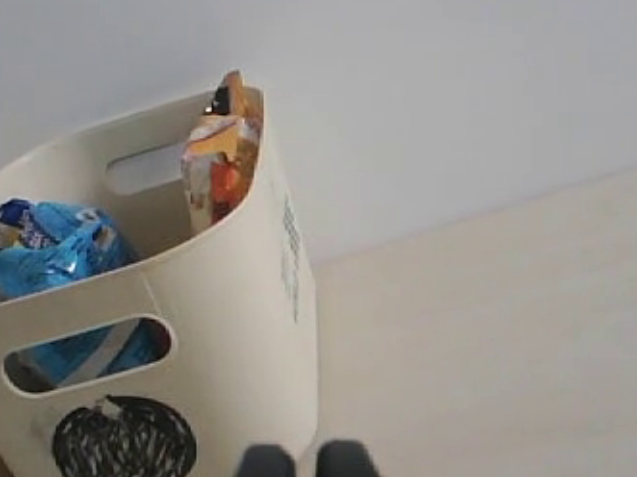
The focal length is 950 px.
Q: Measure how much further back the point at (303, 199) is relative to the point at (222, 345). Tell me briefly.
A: Measured from the camera, the point at (303, 199) sits behind the point at (222, 345) by 9.0 in.
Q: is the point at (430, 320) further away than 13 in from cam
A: Yes.
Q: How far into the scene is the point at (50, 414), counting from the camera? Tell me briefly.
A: Looking through the camera, the point at (50, 414) is about 17.1 in away.
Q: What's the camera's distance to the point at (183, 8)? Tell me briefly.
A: The z-distance from the camera to the point at (183, 8) is 23.4 in.
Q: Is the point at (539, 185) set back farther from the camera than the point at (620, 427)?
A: Yes.
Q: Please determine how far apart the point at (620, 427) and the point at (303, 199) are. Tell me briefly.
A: The real-world distance between the point at (620, 427) and the point at (303, 199) is approximately 11.4 in.
